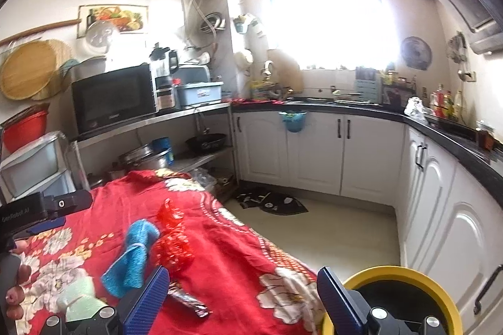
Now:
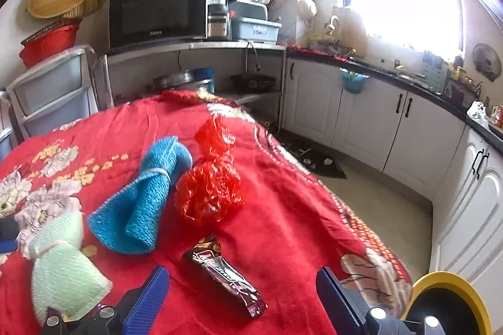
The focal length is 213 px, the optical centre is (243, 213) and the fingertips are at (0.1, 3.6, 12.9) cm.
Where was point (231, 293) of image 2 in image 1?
[189, 307]
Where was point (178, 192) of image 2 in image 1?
[151, 256]
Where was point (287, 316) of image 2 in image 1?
[224, 316]
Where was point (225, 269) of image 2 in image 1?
[184, 296]
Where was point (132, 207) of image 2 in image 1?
[125, 269]
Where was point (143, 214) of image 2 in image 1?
[133, 272]
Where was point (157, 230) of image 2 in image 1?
[143, 281]
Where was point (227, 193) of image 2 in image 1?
[181, 252]
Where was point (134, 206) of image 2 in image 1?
[127, 268]
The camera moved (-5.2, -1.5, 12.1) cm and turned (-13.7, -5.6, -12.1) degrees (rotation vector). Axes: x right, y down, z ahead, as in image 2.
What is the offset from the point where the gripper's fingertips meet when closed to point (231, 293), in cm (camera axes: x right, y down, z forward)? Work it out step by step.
Match in image 1: (189, 307)
Lens distortion: too large to triangulate
Depth ≈ 14.4 cm
Right of the camera ≈ -0.8 cm
Down from the camera ≈ 5.7 cm
Offset = (right, down, depth) − fingertips = (-0.8, 5.7, 14.4) − (0.1, 3.6, 12.9) = (-0.9, 2.1, 1.5) cm
Between the fingers? no
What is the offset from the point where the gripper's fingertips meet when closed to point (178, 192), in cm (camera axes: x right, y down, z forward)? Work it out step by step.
Match in image 1: (151, 256)
Lens distortion: small
With the camera's turn undone = (151, 256) rotated by (13.7, 5.6, 12.1) degrees = (174, 187)
Parallax in y = 187 − 192 = -5 px, too small to triangulate
Depth ≈ 18.6 cm
Right of the camera ≈ -5.9 cm
Down from the camera ≈ -1.9 cm
Offset = (right, down, depth) − fingertips = (-5.9, -1.9, 18.6) − (0.1, 3.6, 12.9) = (-6.0, -5.5, 5.7) cm
Between the fingers? no
